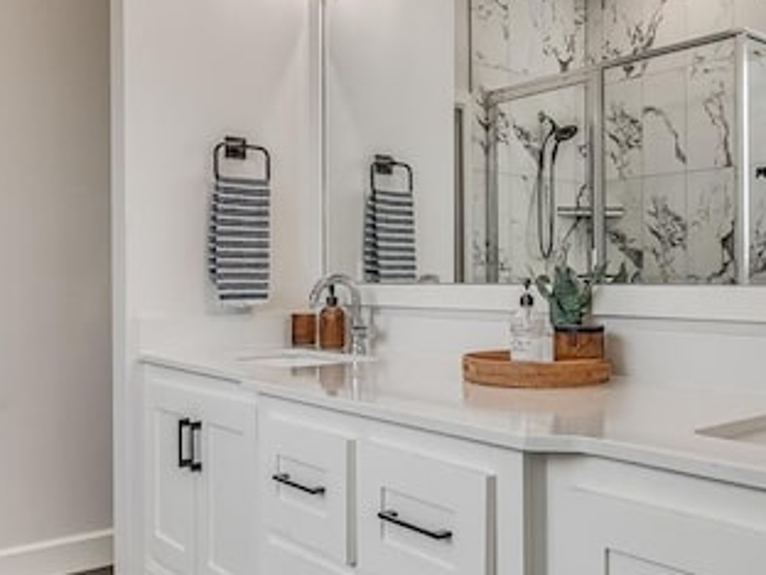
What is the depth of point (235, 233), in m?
2.63
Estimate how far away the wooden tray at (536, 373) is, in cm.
179.4
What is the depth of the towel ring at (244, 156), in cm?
267.4
